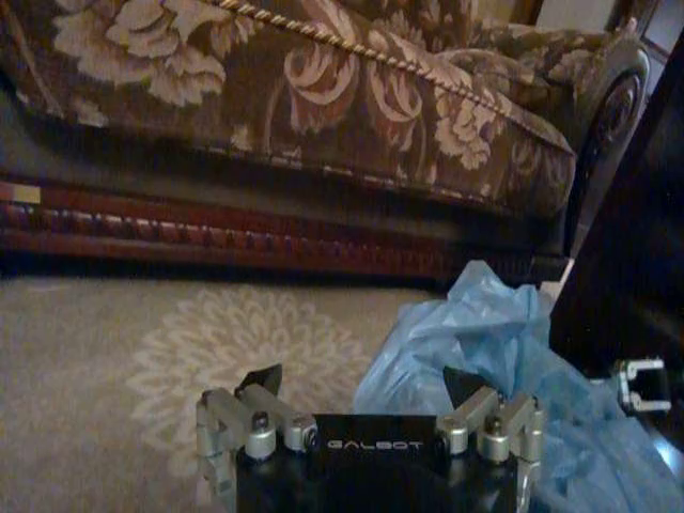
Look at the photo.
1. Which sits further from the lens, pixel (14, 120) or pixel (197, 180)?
pixel (197, 180)
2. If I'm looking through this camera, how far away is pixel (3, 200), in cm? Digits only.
48
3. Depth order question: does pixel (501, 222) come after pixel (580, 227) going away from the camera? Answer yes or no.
No.
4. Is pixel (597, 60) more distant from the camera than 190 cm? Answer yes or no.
No.
